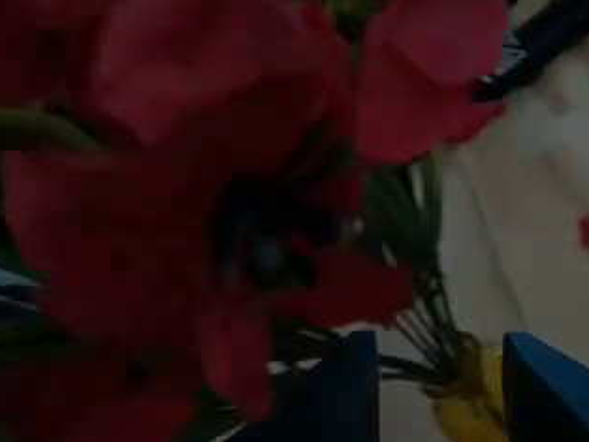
Checking: how far is the spot at (x=576, y=264) from my camera right now? A rough figure will do.

Approximately 399 mm

how far between the spot at (x=576, y=264) and the spot at (x=544, y=14)
A rough figure will do.

Approximately 358 mm

Compute the depth of the spot at (x=529, y=100) in camera coordinates. A rough figure will do.

Approximately 578 mm

Would you say the spot at (x=296, y=426) is behind the spot at (x=507, y=192), depth-wise, from the camera's view?

No

the spot at (x=527, y=241) further than 600 mm from cam

No

please estimate depth for the spot at (x=544, y=14)
A rough figure will do.

Approximately 638 mm

what is distance of the spot at (x=567, y=93) to the camera
A rough figure will do.

Approximately 539 mm

I need the actual distance from the spot at (x=527, y=241) to the spot at (x=567, y=93), not the on-screen one. A rough figure will do.

Approximately 176 mm

